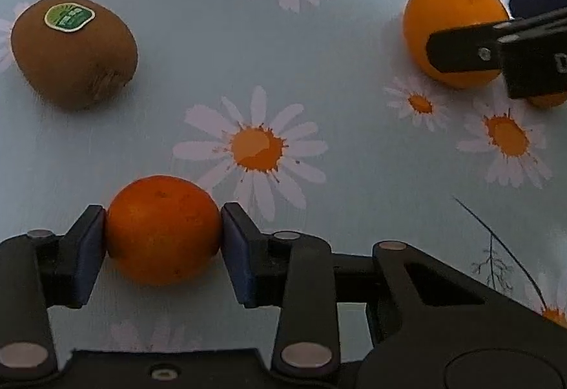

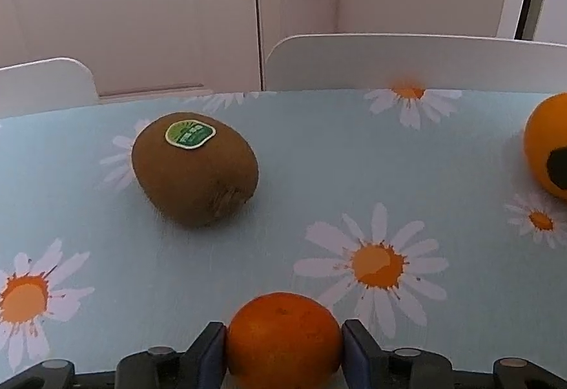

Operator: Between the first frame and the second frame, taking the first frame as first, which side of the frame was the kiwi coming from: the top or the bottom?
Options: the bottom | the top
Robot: the top
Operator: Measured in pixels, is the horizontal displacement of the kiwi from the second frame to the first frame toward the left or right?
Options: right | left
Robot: left
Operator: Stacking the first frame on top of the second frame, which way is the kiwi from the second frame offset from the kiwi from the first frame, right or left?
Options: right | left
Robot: right
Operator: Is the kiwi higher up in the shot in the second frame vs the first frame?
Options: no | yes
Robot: no
